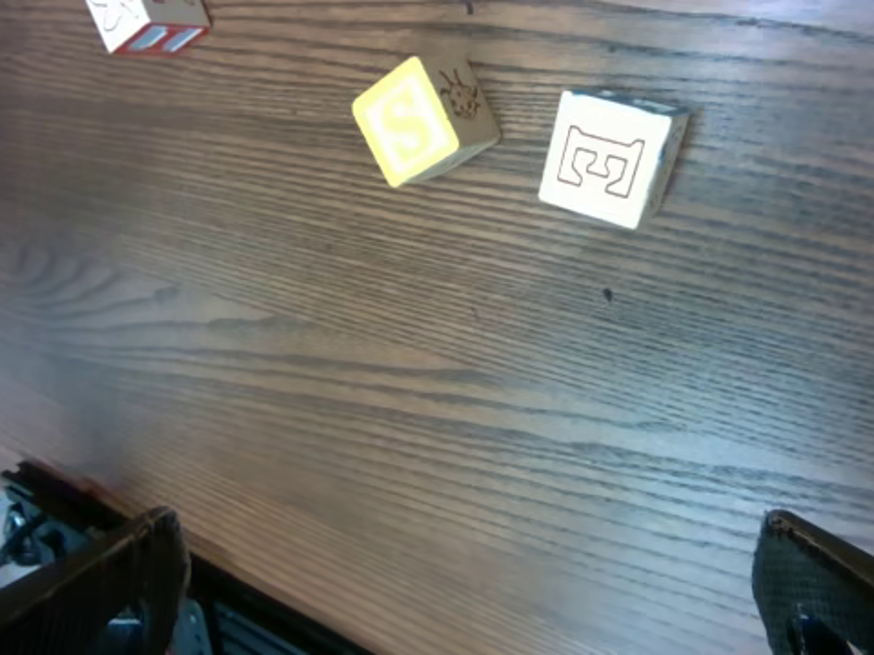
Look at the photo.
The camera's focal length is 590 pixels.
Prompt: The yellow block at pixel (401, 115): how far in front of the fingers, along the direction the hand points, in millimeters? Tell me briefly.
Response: 116 mm.

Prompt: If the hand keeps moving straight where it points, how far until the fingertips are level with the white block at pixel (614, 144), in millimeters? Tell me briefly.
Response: The white block at pixel (614, 144): 86 mm.

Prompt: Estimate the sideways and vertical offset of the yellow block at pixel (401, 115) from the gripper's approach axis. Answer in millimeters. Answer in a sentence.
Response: Move the gripper 20 mm left and 55 mm up.

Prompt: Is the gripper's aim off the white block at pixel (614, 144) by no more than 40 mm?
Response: No.

